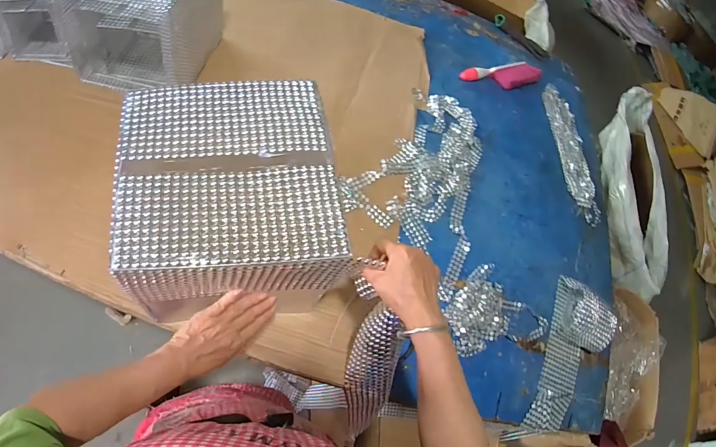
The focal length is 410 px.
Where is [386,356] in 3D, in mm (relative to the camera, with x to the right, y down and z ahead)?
(48, 191, 568)

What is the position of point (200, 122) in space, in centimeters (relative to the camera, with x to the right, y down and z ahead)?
(-18.6, -12.4, 45.1)

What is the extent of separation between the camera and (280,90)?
502mm

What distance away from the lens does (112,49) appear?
68.3 centimetres

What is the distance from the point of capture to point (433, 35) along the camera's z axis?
1068 millimetres

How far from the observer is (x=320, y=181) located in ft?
1.53

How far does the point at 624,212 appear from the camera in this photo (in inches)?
39.22

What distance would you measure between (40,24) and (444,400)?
114.1cm

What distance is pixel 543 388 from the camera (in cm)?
71.1

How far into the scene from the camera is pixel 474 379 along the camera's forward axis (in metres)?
0.69

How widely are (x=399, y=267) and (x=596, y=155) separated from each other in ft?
3.31

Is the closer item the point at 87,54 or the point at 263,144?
the point at 263,144

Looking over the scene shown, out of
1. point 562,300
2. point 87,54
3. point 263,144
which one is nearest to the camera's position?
point 263,144

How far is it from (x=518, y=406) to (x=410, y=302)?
451 millimetres

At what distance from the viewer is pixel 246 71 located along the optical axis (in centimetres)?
83.6

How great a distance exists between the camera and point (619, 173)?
1.04 metres

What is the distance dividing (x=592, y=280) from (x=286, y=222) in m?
0.80

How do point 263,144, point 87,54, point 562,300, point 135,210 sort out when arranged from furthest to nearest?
1. point 562,300
2. point 87,54
3. point 263,144
4. point 135,210

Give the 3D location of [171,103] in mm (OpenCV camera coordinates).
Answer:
(-227, -152, 448)

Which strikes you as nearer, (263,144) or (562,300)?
(263,144)

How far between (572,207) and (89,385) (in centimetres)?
104.4

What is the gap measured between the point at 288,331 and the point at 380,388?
0.572 ft
